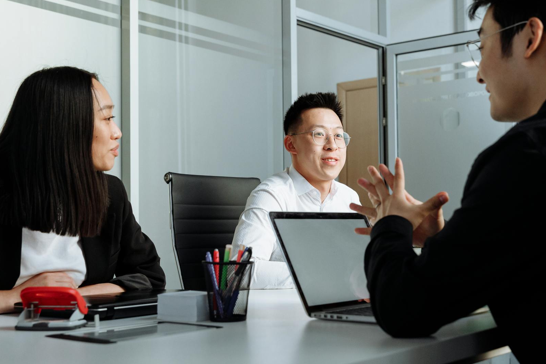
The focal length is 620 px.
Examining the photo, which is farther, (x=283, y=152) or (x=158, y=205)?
(x=283, y=152)

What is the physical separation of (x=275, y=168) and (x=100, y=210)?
2.39 metres

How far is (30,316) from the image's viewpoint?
3.64ft

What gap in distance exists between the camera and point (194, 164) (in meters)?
3.50

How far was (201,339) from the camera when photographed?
0.93m

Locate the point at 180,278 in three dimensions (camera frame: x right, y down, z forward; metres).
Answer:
(-0.33, 0.35, 2.27)

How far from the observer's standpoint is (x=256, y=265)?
1858mm

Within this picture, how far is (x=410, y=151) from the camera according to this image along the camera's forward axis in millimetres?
4800

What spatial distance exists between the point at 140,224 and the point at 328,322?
2243mm

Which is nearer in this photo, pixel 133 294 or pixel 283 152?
pixel 133 294

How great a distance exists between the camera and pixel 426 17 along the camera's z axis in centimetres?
531

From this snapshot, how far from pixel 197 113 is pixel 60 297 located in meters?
2.48

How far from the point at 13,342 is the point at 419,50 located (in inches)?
165

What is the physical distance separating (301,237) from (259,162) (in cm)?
273

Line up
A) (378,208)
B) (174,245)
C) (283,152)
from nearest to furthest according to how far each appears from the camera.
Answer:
(378,208)
(174,245)
(283,152)

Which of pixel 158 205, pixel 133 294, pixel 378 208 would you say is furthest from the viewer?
pixel 158 205

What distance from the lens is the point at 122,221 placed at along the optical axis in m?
1.84

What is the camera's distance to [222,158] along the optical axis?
144 inches

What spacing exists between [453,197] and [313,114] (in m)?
2.45

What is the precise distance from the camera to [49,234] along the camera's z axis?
1.55m

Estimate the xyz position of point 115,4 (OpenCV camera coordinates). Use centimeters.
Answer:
(-80, -90, 317)

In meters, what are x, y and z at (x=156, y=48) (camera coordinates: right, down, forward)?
(-0.63, -0.72, 3.35)
